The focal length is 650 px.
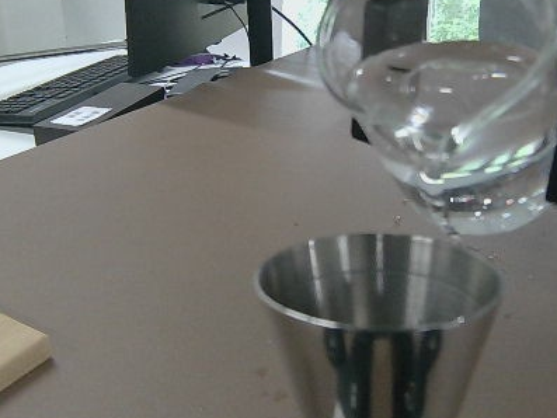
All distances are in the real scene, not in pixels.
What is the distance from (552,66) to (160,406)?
32.1 cm

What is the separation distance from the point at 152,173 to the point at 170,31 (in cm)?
35.6

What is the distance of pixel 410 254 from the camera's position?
0.144m

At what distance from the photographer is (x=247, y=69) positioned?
1.061 metres

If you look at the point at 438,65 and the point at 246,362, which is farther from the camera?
the point at 246,362

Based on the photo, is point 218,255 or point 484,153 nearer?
point 484,153

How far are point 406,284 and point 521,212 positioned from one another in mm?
33

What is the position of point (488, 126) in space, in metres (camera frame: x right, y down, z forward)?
(0.042, -0.016, 0.128)

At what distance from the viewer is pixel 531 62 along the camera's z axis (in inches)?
4.78

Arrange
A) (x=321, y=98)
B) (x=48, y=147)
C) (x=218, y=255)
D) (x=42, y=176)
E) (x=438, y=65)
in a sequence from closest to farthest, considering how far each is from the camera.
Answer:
(x=438, y=65)
(x=218, y=255)
(x=42, y=176)
(x=48, y=147)
(x=321, y=98)

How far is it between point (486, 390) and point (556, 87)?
0.297m

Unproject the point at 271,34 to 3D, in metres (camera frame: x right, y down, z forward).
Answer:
(-0.012, -0.301, 1.110)

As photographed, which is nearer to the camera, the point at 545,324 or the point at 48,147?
the point at 545,324

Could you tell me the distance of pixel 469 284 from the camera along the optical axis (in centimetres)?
13.4

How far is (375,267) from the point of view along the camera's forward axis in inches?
5.79

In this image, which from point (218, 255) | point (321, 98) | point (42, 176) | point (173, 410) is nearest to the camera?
point (173, 410)

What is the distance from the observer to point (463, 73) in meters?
0.128

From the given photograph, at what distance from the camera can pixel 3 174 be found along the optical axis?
0.685m

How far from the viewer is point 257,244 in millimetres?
548

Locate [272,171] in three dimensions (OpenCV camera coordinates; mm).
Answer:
(-6, -39, 686)

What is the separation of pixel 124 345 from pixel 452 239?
0.280 m

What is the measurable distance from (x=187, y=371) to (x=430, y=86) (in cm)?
31.9

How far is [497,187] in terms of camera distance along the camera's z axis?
0.461 feet
